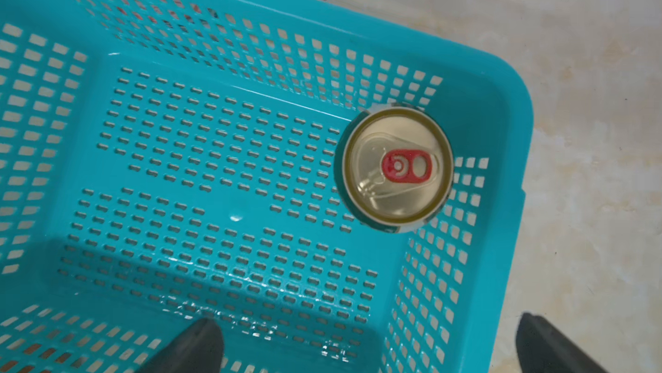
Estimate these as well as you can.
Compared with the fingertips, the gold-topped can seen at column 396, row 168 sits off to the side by 1 cm to the right.
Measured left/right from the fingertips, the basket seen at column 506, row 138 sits 7 cm to the right.
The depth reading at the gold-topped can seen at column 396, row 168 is 15 cm.
